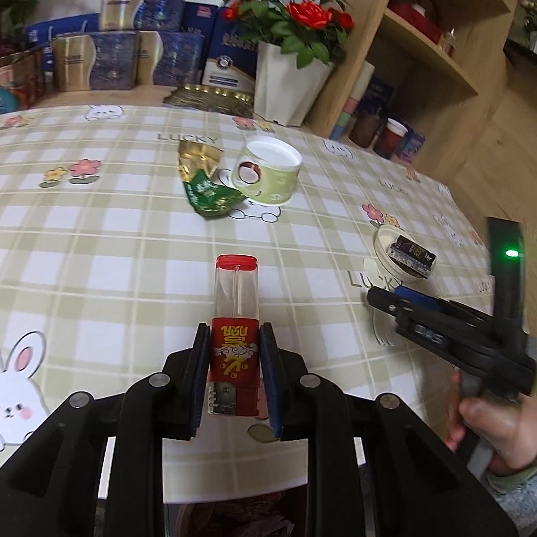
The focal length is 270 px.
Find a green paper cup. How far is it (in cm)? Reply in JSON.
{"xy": [267, 167], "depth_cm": 27.5}
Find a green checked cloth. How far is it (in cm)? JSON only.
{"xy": [62, 228], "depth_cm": 22.0}
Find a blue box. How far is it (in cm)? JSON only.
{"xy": [231, 63], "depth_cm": 61.2}
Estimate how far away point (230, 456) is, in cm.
14.3
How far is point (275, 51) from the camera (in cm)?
41.4
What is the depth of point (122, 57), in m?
0.472
